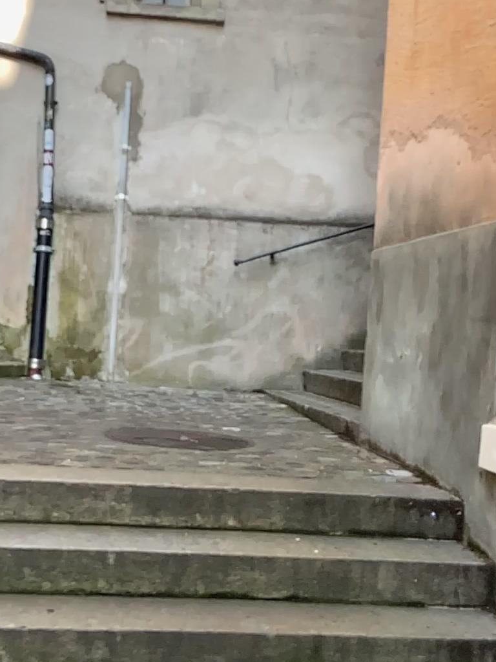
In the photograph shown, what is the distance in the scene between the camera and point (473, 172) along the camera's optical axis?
388cm

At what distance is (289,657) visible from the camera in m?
3.12

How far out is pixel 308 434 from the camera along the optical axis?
15.2 ft

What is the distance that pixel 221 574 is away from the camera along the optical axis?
3.37m

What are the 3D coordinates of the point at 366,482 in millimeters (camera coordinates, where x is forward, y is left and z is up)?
(3991, -455, -582)

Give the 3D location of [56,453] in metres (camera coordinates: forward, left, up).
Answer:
(4.03, 0.76, -0.48)

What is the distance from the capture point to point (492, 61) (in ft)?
12.3

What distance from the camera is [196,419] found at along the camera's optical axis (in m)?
4.78

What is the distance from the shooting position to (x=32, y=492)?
3.68 metres

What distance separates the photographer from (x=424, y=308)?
4.31 meters

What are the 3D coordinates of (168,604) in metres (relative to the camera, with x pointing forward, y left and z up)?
(3.24, 0.25, -0.86)

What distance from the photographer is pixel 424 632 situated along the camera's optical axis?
126 inches
